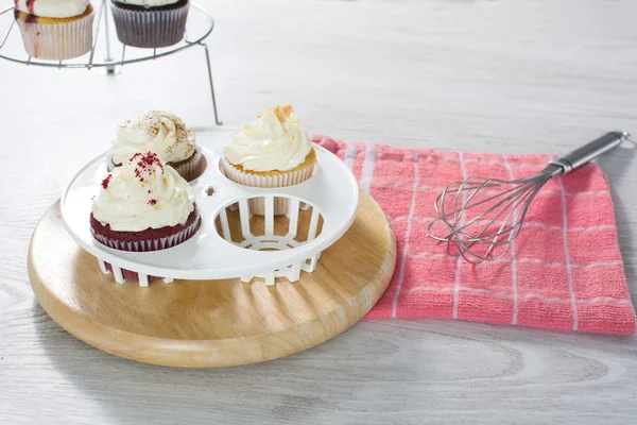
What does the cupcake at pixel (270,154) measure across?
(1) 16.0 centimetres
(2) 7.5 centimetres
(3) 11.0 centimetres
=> 2
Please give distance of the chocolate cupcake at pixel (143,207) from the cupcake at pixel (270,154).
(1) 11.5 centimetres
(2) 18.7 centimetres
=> 1
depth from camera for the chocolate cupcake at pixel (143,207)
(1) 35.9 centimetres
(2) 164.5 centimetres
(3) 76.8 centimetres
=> 3
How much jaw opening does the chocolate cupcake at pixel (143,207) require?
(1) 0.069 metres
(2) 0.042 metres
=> 1
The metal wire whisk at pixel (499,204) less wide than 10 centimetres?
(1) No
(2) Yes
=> 2
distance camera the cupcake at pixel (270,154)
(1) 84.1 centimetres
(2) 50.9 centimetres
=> 1
